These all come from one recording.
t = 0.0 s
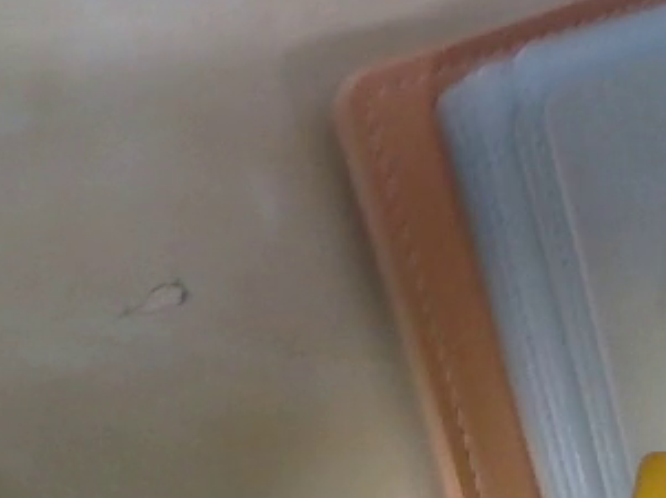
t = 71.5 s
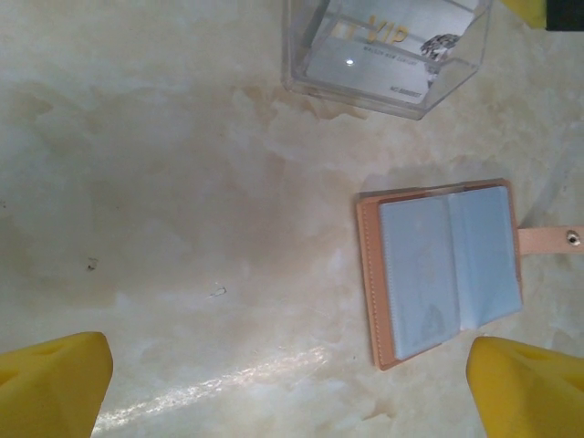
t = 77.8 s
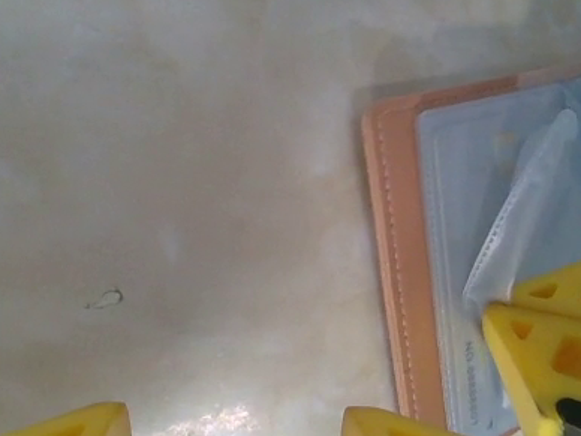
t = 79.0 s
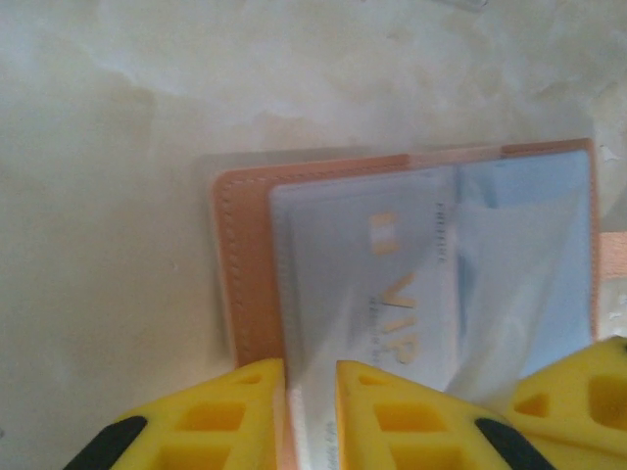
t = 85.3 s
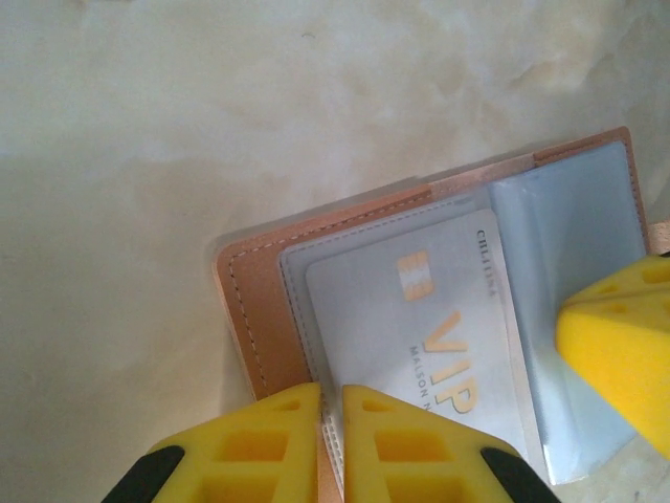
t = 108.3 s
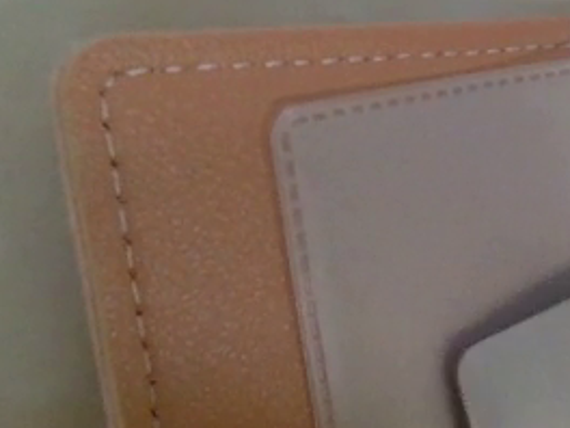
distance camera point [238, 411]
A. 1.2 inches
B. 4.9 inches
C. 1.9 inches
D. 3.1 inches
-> D
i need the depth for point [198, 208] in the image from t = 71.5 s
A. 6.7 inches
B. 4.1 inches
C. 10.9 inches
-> A
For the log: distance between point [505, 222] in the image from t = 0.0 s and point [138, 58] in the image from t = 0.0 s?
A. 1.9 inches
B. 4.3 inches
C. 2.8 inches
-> A
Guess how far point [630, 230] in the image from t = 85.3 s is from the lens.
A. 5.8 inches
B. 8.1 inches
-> A
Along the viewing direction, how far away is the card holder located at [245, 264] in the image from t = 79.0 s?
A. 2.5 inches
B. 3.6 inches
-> B
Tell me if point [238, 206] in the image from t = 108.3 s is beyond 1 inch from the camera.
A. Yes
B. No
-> A
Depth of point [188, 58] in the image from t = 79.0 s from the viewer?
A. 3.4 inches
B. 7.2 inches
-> A
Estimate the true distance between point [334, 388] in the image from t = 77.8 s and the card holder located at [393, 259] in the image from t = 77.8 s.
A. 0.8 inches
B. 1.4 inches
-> B
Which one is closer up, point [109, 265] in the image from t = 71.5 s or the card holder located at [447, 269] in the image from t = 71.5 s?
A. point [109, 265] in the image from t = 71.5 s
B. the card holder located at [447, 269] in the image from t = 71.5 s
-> A
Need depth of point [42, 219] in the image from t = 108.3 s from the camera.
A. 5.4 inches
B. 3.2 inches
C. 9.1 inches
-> B
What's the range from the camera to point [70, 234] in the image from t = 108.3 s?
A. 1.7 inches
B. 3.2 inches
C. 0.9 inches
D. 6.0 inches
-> B
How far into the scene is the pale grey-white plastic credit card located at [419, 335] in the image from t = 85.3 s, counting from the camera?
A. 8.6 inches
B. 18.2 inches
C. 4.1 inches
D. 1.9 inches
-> C
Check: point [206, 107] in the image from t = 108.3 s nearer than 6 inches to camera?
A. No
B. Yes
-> B
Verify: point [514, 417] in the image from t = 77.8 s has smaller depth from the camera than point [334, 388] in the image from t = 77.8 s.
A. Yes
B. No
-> B
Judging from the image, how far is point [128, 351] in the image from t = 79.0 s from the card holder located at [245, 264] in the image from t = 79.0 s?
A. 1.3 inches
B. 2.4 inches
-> A
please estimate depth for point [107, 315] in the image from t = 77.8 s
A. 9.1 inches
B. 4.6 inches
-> B
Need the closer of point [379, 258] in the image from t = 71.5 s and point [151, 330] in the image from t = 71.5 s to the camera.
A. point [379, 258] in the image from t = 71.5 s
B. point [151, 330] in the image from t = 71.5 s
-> B
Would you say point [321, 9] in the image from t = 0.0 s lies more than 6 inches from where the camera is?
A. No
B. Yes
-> A
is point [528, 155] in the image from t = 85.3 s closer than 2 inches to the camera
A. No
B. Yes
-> A
